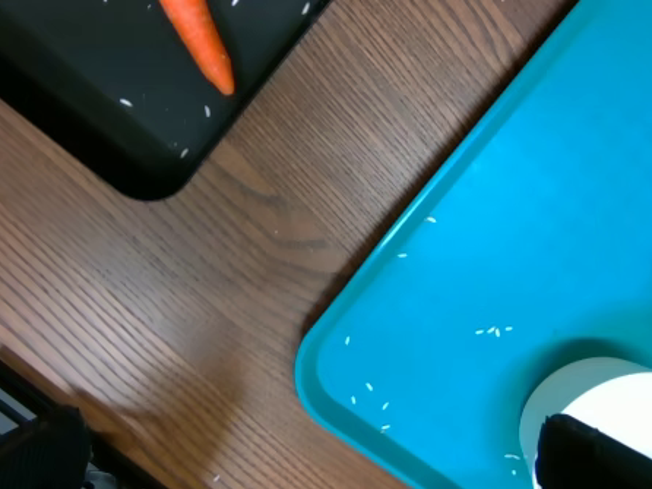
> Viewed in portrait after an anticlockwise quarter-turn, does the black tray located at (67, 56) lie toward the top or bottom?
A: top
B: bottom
B
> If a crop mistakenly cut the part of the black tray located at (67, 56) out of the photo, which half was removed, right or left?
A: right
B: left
B
